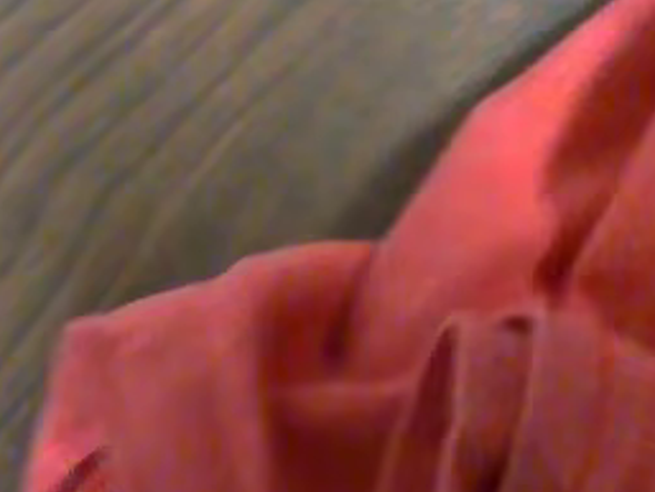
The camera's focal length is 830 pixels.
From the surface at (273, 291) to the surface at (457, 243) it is 2.9 cm.
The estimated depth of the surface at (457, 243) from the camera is 12.8 cm.
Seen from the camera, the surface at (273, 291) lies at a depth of 12.7 cm.
